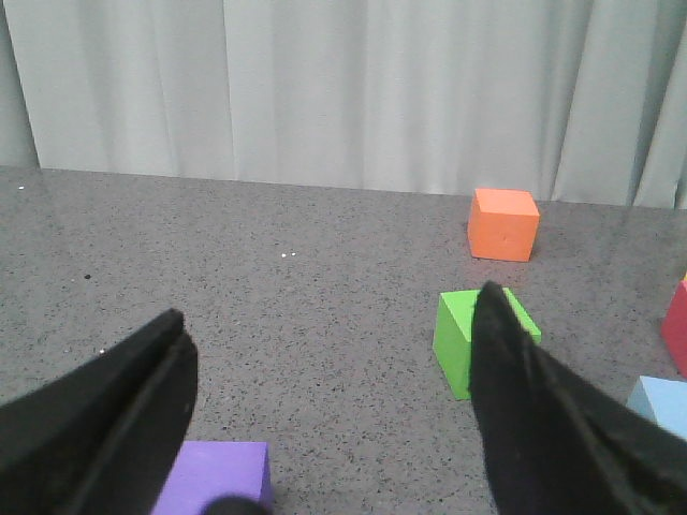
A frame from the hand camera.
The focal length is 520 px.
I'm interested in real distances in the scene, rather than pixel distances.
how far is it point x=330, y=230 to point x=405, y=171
About 0.158 metres.

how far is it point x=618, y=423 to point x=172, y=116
About 0.726 metres.

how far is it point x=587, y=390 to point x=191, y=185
About 0.712 metres.

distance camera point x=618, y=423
About 0.073 metres.

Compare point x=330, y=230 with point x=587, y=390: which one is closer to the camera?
Point x=587, y=390.

